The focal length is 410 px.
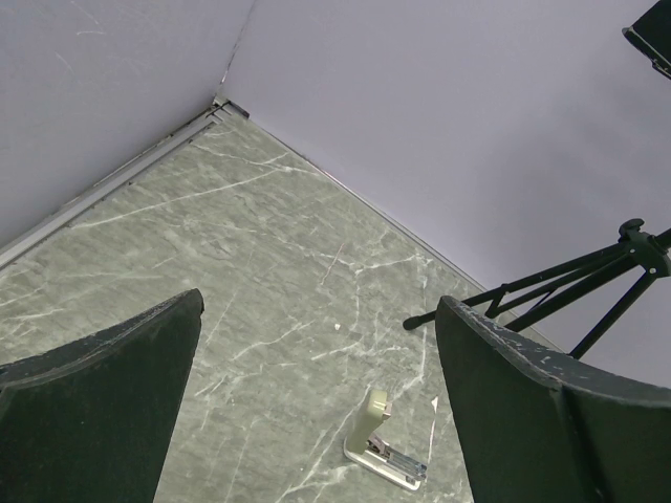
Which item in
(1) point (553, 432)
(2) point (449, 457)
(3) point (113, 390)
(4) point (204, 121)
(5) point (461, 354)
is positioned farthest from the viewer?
(4) point (204, 121)

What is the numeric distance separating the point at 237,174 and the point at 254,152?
7.2 cm

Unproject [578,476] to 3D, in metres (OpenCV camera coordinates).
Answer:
(0.039, 0.036, 0.065)

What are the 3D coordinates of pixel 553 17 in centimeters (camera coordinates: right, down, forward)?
(28.7, -31.0, 53.1)

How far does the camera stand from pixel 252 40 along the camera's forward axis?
66.4 cm

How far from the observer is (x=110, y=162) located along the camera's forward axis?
518 millimetres

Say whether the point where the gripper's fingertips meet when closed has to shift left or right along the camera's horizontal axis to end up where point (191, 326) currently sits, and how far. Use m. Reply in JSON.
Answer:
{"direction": "left", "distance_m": 0.043}

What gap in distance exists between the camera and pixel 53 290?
39.9 centimetres

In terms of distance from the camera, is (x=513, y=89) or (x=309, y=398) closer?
(x=309, y=398)

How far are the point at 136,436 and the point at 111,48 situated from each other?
1.354ft

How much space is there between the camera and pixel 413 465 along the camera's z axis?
0.474 meters

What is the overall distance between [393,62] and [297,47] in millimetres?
157

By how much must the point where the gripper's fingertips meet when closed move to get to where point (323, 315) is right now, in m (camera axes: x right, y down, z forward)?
(-0.009, 0.066, 0.411)

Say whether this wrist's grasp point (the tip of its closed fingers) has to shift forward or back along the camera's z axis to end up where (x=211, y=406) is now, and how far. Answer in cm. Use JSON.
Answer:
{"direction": "forward", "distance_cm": 26.5}

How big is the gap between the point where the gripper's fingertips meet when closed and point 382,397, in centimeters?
27.2

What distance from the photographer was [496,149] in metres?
0.656

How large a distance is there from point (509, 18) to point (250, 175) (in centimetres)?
42.7

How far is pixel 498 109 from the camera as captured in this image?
61.9 cm

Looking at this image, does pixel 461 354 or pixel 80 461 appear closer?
pixel 80 461

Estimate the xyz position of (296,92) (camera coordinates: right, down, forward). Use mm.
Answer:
(-65, -275, 697)

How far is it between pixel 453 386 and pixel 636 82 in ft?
2.054

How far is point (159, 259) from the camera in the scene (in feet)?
1.572

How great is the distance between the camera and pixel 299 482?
41.6 cm

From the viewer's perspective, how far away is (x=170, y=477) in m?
0.361

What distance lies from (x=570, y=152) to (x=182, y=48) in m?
0.575

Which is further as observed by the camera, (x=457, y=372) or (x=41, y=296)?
(x=41, y=296)

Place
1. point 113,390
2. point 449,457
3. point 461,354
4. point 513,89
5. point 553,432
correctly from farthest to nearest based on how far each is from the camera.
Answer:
point 513,89 > point 449,457 > point 461,354 > point 113,390 > point 553,432
